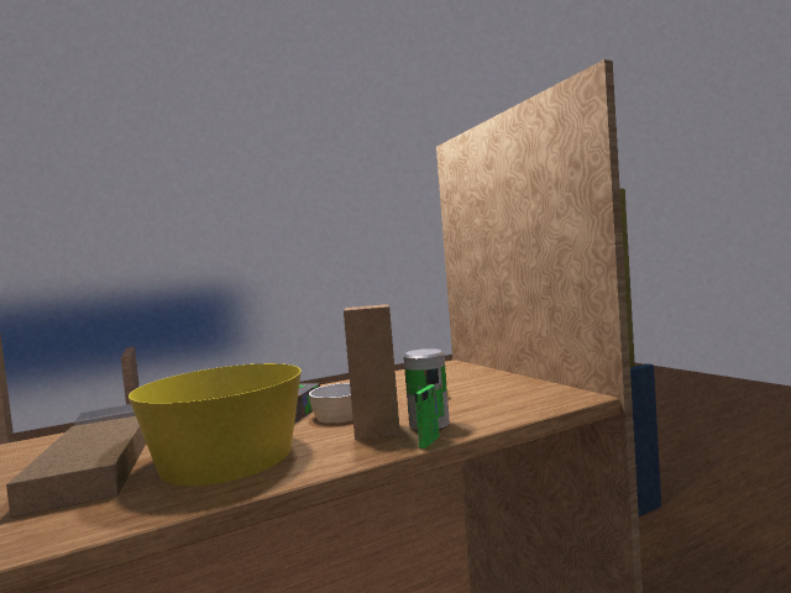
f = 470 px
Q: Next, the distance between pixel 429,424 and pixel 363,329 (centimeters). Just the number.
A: 17.2
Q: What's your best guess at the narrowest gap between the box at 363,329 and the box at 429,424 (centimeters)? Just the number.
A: 5.3
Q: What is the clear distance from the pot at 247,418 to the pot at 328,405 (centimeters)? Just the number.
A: 6.5
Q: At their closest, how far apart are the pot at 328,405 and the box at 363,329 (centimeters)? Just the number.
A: 3.6
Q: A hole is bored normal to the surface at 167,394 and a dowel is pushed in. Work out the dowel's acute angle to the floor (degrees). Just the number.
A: 12
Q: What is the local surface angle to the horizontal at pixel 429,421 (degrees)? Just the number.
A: 90
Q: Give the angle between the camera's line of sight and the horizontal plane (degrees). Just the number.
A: 3
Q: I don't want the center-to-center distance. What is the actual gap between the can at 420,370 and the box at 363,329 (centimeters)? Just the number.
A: 1.6
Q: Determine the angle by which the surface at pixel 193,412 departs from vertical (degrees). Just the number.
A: 12
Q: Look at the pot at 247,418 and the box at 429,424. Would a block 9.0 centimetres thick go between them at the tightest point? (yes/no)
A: yes
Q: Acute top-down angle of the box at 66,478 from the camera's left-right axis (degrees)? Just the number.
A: 71
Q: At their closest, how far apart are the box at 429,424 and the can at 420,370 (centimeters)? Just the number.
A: 1.8
